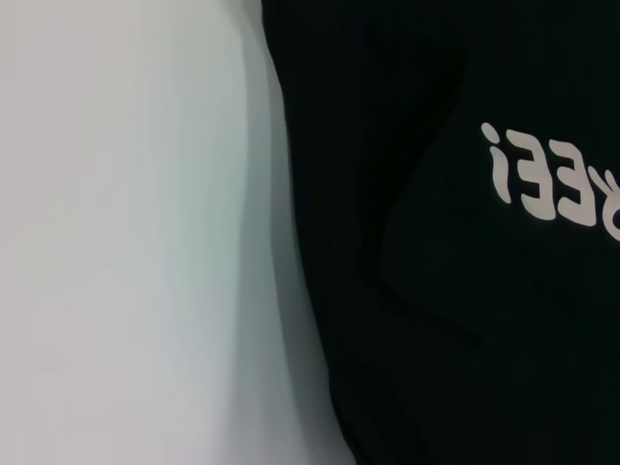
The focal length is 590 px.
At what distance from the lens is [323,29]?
250mm

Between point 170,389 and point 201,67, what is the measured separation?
0.401 feet

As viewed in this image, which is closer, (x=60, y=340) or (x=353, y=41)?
(x=60, y=340)

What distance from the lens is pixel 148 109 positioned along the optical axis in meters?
0.213

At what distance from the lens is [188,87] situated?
22.5cm

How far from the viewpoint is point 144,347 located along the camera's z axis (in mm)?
187

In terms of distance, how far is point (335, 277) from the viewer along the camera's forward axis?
226 millimetres

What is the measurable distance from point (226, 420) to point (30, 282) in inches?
2.96

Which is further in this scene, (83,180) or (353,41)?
(353,41)

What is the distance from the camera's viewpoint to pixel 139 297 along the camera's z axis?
19.1 centimetres

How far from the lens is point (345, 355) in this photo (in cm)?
22.1

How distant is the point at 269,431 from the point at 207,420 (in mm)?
23

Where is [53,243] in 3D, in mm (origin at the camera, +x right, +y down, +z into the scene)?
(-76, 2, 181)

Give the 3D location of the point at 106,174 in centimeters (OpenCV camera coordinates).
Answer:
(-6.5, -2.0, 19.7)

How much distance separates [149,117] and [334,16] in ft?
0.308

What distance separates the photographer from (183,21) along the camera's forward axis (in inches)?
9.14

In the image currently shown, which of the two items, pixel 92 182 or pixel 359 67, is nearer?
pixel 92 182
